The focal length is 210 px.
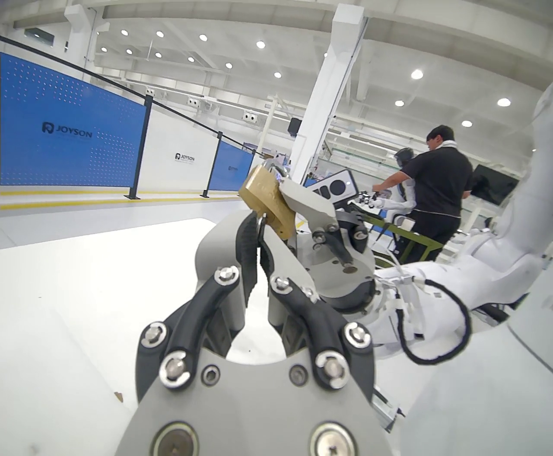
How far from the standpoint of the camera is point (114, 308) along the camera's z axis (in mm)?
304

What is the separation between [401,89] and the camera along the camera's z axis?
173.59 inches

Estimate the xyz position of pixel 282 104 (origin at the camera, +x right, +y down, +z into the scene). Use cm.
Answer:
(60.6, -367.1, 591.1)

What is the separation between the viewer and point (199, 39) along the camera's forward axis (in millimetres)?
5010

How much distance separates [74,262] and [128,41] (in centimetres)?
810.1

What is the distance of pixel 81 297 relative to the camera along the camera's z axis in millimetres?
298

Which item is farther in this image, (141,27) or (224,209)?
(141,27)

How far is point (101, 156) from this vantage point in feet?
6.404

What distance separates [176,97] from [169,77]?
69.2cm

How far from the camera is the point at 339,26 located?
295.1 centimetres

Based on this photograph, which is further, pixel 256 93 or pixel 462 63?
pixel 256 93

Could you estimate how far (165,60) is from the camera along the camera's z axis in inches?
228.28

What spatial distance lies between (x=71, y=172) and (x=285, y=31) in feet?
15.668

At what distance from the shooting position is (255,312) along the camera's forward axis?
0.413 meters

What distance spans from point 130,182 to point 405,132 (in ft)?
21.183

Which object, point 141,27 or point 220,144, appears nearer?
point 220,144

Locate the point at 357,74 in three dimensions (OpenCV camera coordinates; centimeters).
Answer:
(223.9, -363.3, 460.9)

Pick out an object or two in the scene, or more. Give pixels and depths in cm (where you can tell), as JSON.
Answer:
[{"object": "key", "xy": [261, 222]}, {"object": "brass lock", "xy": [263, 199], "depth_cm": 12.0}]
